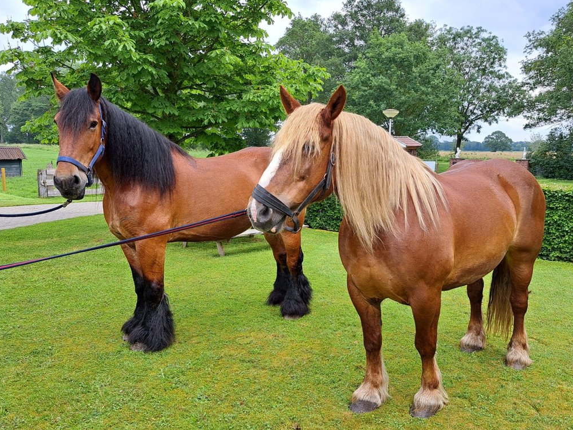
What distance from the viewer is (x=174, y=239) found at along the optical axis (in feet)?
11.8

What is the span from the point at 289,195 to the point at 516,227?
208 cm

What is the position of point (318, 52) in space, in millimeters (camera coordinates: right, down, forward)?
(3283, -15968, 35433)

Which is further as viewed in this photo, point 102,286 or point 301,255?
point 102,286

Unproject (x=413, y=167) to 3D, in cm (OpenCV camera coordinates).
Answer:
(81, -30, 223)

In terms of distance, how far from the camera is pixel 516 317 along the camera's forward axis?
3.01 meters

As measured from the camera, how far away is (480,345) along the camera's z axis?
3.25m

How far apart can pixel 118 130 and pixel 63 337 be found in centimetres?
226

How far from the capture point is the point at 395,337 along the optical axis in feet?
11.7

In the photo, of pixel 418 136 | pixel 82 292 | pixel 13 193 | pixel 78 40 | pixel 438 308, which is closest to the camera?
pixel 438 308

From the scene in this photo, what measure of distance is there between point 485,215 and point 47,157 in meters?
41.7

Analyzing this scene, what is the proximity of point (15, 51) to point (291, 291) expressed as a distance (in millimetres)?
6566

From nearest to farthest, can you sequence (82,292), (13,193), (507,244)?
(507,244), (82,292), (13,193)

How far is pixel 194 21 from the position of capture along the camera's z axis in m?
6.01

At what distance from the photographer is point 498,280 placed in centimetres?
311

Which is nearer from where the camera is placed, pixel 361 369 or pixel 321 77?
pixel 361 369

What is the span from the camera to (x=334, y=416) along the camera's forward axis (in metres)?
2.41

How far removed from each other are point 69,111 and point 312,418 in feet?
9.54

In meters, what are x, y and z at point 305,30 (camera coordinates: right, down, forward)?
(2.04, -18.59, 36.41)

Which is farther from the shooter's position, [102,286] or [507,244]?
[102,286]

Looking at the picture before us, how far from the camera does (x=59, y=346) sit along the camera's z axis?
11.7 ft

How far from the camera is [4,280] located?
5700 millimetres

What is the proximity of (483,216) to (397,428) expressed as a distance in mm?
1547
